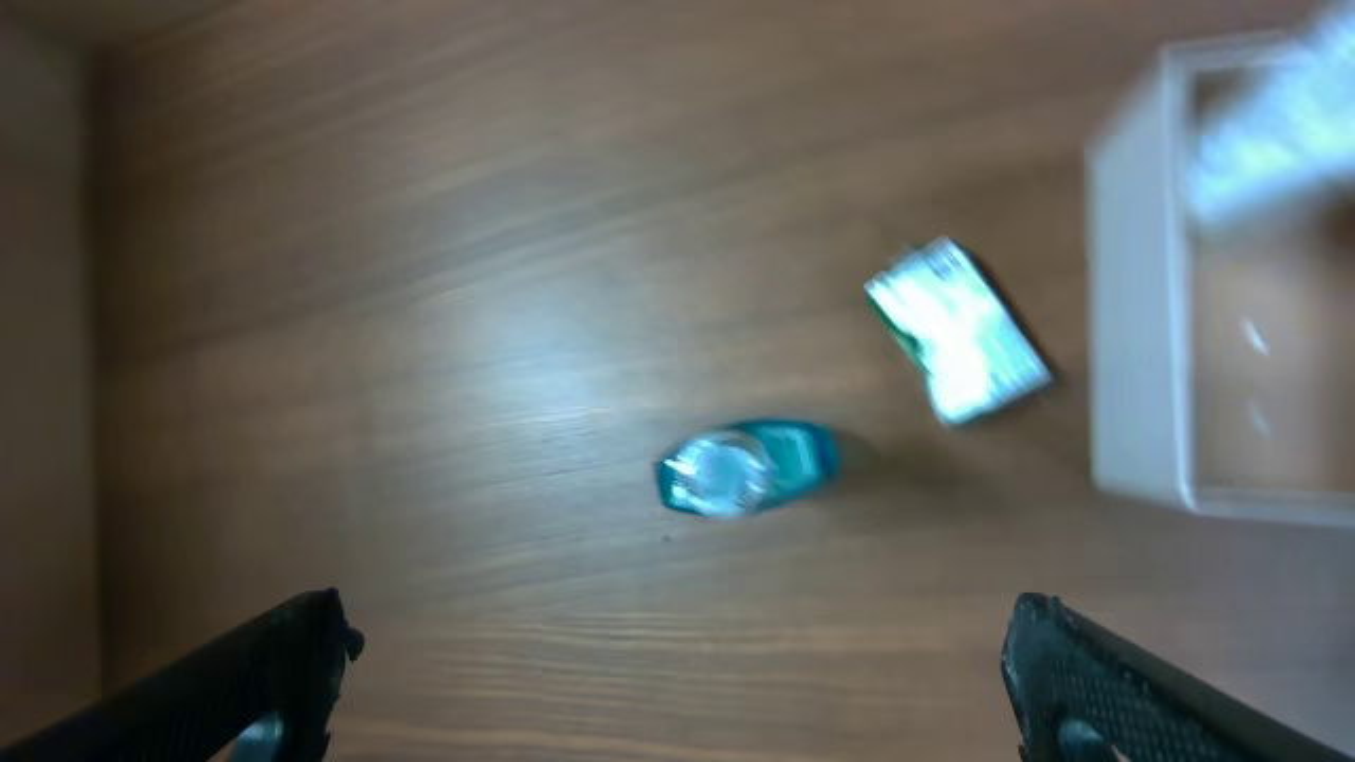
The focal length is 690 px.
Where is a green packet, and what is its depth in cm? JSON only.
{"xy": [947, 318], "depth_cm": 36.6}
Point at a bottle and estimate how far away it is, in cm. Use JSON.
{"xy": [746, 466], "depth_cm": 24.7}
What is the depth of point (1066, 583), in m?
0.37
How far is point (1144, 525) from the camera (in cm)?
36.3
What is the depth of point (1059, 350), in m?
0.38
